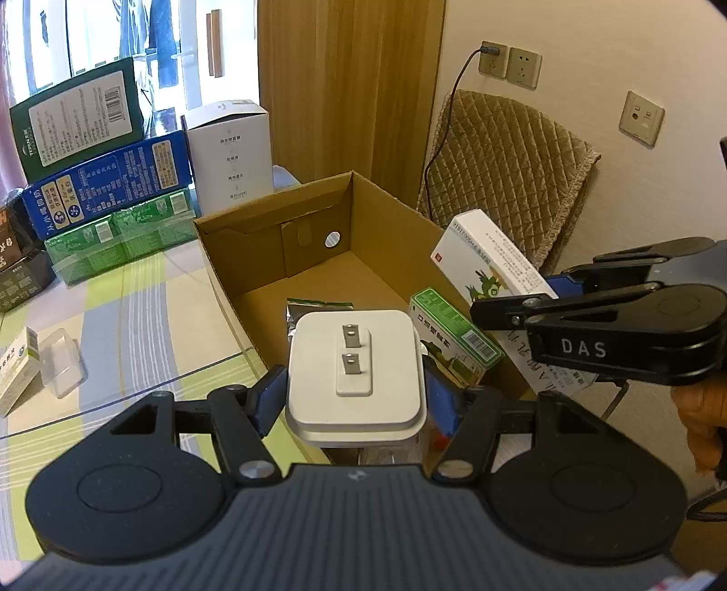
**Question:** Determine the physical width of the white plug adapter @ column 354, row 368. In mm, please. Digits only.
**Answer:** 56

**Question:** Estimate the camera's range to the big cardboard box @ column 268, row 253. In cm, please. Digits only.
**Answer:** 41.3

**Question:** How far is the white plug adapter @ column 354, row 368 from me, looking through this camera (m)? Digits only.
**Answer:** 0.134

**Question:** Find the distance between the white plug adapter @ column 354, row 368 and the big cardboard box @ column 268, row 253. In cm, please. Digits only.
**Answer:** 31.0

